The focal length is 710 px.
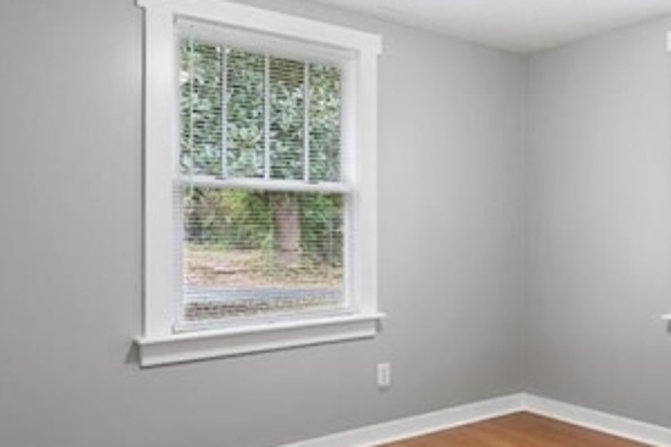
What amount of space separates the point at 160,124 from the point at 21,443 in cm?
146

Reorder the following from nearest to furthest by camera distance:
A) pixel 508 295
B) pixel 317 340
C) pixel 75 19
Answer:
1. pixel 75 19
2. pixel 317 340
3. pixel 508 295

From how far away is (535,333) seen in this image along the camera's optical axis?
4.63 m

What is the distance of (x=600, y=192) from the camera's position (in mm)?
4127

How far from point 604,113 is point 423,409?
7.01ft

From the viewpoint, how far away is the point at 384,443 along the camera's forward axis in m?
4.09

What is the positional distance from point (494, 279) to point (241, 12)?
228 centimetres

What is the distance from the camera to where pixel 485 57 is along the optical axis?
15.0 feet

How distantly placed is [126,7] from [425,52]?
1721 mm

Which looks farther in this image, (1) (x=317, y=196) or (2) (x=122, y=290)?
(1) (x=317, y=196)

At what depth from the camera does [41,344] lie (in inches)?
129

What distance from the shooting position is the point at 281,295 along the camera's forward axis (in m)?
3.94

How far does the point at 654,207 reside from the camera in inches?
149

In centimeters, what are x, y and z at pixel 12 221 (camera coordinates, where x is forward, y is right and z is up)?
(323, -127, 1)

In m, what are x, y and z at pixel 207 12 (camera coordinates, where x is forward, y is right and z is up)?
(3.62, -0.59, 1.03)

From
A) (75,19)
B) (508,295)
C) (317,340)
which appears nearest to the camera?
(75,19)

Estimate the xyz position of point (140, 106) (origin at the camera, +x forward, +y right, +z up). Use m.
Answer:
(3.48, -0.86, 0.54)

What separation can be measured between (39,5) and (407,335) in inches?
98.3

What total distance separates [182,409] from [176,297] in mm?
530

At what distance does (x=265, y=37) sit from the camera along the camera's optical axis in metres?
3.84

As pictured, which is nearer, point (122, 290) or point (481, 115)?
point (122, 290)

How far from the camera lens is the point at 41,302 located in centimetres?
328

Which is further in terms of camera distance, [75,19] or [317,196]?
[317,196]
